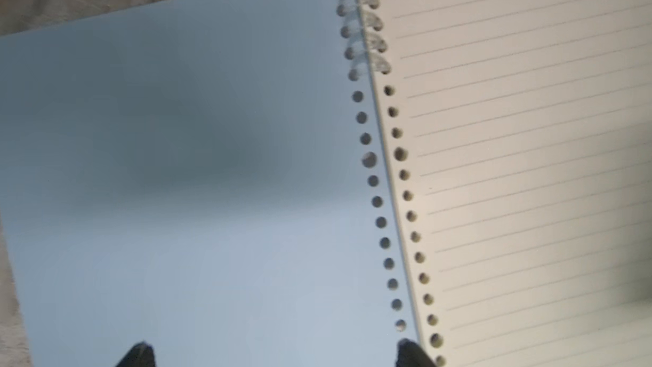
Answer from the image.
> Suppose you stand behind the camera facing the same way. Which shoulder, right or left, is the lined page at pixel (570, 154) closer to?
right
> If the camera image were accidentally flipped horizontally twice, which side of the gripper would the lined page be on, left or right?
right
